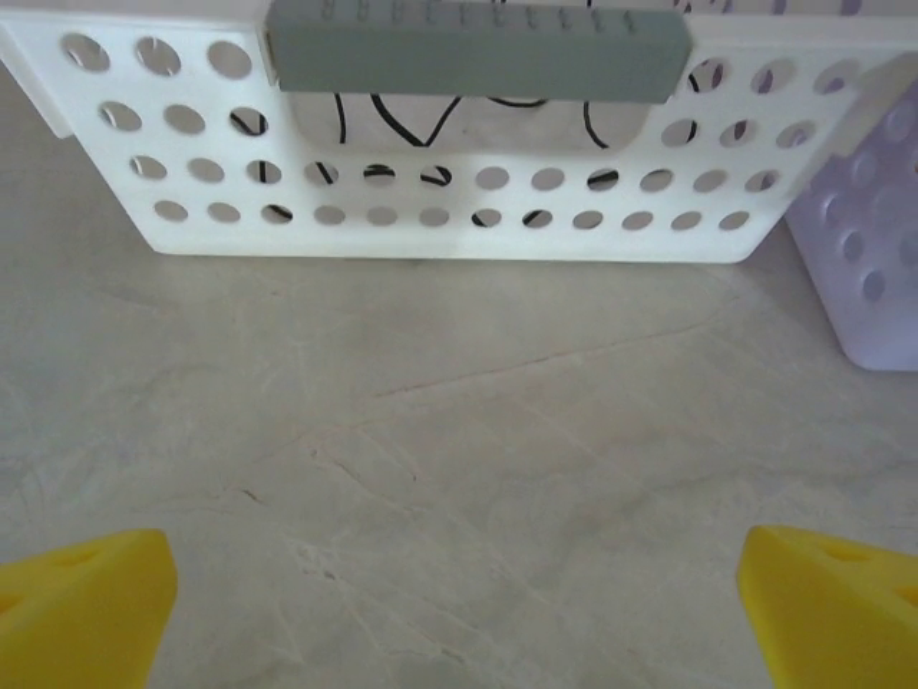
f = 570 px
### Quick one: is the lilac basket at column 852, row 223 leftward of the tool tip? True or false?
false

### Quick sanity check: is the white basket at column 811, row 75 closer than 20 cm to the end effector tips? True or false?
true

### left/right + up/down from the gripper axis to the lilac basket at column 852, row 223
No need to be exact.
Right 11 cm; up 4 cm.

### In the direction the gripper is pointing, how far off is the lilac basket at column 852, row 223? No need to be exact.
About 8 cm.

